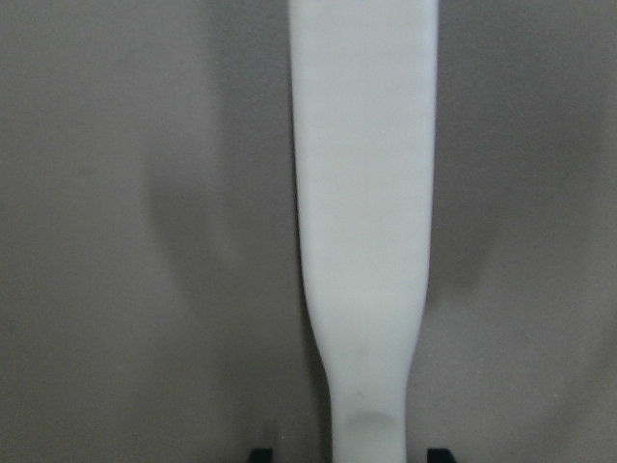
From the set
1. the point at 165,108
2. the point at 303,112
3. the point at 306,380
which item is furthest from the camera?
the point at 306,380

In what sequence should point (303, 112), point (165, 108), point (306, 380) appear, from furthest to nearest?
point (306, 380) → point (165, 108) → point (303, 112)

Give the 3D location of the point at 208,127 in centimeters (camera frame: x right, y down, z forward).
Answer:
(-4.1, -4.1, 18.0)

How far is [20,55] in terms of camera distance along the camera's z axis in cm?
17.6

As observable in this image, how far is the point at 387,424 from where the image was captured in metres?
0.169

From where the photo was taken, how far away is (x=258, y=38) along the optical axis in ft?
0.560

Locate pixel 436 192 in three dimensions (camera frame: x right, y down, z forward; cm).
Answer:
(5.2, -1.5, 18.2)

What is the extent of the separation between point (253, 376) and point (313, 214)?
0.308ft

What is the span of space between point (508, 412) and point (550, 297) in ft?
0.189

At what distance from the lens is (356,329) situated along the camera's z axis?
0.160m

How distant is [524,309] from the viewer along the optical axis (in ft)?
0.630

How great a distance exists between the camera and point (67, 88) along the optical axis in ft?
0.585

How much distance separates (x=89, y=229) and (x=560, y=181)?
197mm

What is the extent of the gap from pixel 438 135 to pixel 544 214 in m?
0.055

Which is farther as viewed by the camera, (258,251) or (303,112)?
(258,251)

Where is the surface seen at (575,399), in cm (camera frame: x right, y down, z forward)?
(12.0, 7.7, 20.1)

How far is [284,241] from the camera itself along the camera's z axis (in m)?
0.190

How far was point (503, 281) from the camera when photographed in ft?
0.622

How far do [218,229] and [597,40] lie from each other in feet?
0.538

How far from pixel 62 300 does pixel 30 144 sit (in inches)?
2.73

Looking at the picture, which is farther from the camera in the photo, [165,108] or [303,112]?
[165,108]

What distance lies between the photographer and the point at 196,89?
0.176 metres

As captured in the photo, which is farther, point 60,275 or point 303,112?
point 60,275
